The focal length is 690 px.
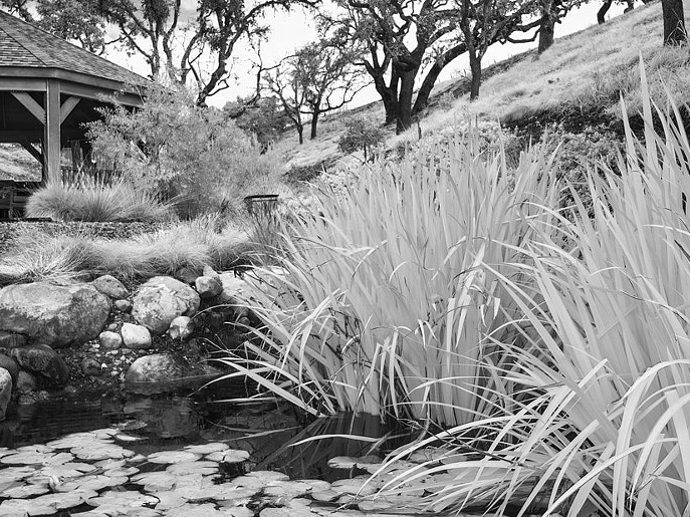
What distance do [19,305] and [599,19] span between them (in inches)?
1142

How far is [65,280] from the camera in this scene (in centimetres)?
527

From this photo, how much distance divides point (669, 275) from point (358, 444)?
1689 millimetres

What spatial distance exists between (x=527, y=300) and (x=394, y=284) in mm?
774

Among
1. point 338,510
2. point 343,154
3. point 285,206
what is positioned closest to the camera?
point 338,510

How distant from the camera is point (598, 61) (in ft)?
60.0

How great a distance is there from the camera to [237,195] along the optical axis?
11614 millimetres

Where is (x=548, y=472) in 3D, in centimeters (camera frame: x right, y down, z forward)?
(47, 49, 164)

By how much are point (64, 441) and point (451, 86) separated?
84.5ft

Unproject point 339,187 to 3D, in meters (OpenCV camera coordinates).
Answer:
(-0.04, -0.45, 4.33)

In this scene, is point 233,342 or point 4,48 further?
point 4,48

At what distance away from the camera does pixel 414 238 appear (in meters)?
3.18

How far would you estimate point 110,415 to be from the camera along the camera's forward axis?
4021mm

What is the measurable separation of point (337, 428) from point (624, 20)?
81.2 ft

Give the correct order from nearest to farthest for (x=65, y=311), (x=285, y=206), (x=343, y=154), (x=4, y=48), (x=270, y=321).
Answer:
1. (x=270, y=321)
2. (x=65, y=311)
3. (x=285, y=206)
4. (x=4, y=48)
5. (x=343, y=154)

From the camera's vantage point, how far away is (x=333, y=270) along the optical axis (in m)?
3.57

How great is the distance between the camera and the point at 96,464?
3.06 meters

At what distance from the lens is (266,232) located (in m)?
6.79

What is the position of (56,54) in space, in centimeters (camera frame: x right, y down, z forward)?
(-527, -372, 1228)

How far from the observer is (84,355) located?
4.84 m

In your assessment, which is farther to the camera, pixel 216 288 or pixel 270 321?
pixel 216 288

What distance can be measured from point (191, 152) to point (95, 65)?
11.6 ft

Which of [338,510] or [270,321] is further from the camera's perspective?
[270,321]
